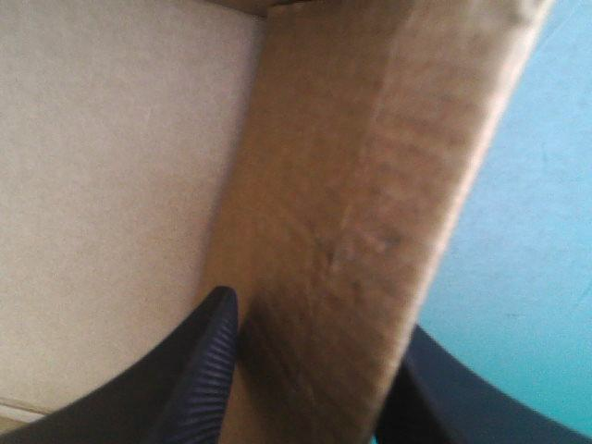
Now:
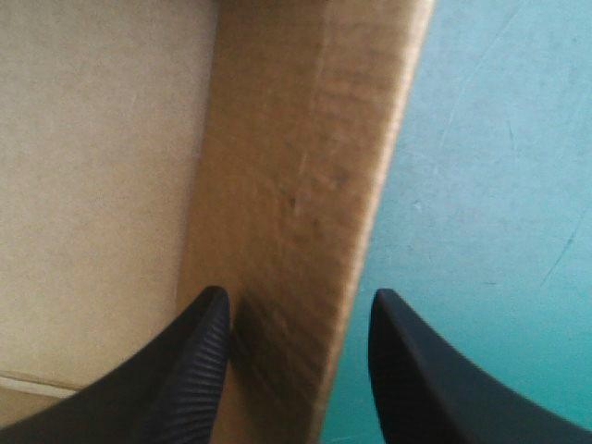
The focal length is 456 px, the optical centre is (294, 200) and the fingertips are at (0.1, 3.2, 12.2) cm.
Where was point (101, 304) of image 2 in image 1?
[101, 332]
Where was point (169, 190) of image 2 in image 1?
[180, 215]
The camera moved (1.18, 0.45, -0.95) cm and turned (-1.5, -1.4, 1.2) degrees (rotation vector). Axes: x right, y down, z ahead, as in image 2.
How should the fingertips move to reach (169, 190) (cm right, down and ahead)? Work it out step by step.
In image 1: (180, 215)
Lens distortion: small
Without the rotation = (180, 215) rotated by (1.5, 1.4, -1.2) degrees = (192, 205)
Shift in x = 192 - 169 = 23 px
Pixels from centre = 192 - 294 = -102 px
Depth = (focal length * move right - pixels from centre * move ahead) / shift = (456 * 1.18 - (-102) * (-0.95)) / 23 = (538.08 - 96.9) / 23 = 441.18 / 23 = 19.2 cm
Right of the camera = (x - centre x) * depth / focal length = (169 - 294) * 19.2 / 456 = -5.3 cm
Down from the camera = (y - centre y) * depth / focal length = (190 - 200) * 19.2 / 456 = -0.4 cm
Offset = (right, down, depth) - fingertips = (-5.3, -0.4, 19.2) - (0.1, 3.2, 12.2) = (-5.4, -3.6, 7.0) cm
Between the fingers? no
